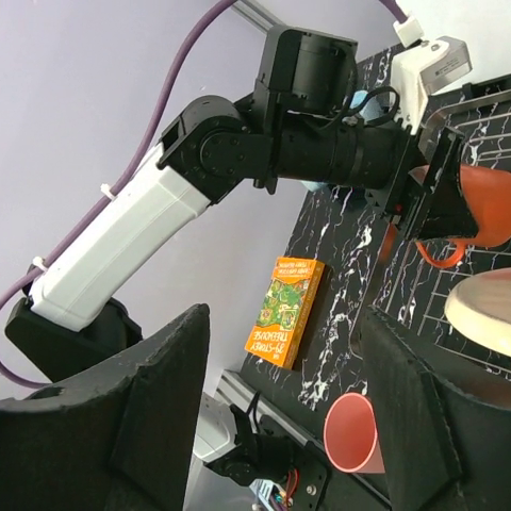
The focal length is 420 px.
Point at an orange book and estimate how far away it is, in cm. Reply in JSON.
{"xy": [274, 341], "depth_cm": 76.0}
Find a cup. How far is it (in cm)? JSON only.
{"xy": [351, 442], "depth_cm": 46.4}
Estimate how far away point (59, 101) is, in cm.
71.6
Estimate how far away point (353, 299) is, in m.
0.66
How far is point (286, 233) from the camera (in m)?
0.96
